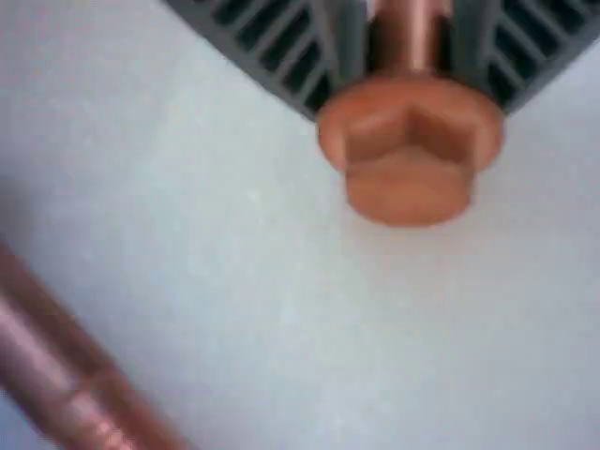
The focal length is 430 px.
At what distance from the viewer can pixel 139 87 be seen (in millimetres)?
111

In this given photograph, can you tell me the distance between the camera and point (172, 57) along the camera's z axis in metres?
0.108

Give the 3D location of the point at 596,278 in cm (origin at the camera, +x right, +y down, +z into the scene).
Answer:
(9.6, 1.9, 13.3)

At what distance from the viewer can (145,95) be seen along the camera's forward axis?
0.112 meters

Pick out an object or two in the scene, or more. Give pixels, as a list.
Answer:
- bolt [408,159]

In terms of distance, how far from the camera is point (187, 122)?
0.378 feet

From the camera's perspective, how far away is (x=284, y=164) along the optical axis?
120 millimetres

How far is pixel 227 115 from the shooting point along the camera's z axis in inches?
4.48

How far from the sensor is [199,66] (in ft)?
0.355

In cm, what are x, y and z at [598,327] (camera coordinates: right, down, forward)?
(10.4, 3.6, 14.3)

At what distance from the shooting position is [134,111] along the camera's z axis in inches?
4.50
